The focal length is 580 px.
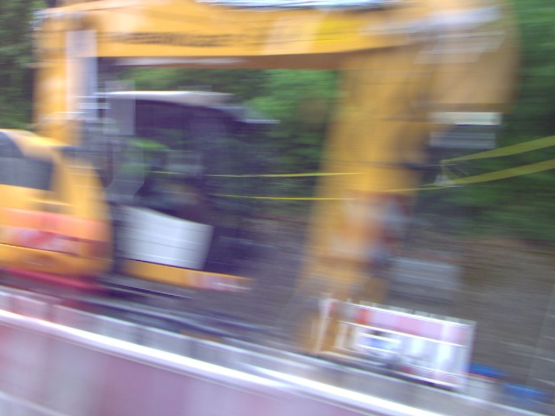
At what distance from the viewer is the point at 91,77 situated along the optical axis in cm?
548

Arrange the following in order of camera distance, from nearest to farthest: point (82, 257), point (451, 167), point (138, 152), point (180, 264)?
point (451, 167)
point (82, 257)
point (180, 264)
point (138, 152)

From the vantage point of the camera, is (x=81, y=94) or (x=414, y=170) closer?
(x=414, y=170)

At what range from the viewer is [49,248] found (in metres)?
4.43

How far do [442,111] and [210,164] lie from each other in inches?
86.7

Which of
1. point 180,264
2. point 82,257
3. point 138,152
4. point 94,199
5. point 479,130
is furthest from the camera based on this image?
point 138,152

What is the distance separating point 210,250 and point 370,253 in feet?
7.04

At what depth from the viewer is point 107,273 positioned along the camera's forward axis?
17.4 feet

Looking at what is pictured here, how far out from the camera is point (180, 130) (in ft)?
22.4

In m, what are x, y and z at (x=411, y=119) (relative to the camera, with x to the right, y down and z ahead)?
(0.85, -0.55, 3.96)

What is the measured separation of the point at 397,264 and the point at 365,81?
127 centimetres

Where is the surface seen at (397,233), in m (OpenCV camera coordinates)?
(0.80, 0.17, 4.13)

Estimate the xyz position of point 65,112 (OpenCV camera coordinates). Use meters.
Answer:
(-2.10, -0.92, 5.47)

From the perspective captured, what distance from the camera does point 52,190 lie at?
417 centimetres

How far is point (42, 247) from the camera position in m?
4.40

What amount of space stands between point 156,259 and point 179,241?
0.33 meters

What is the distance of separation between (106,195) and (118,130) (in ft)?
2.26

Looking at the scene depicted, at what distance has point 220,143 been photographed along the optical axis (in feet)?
18.6

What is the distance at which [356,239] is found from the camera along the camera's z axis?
4.11m

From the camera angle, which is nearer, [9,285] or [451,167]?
[451,167]

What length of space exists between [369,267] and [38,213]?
288cm

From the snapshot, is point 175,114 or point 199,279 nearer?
point 199,279

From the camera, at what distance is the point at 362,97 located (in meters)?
4.27
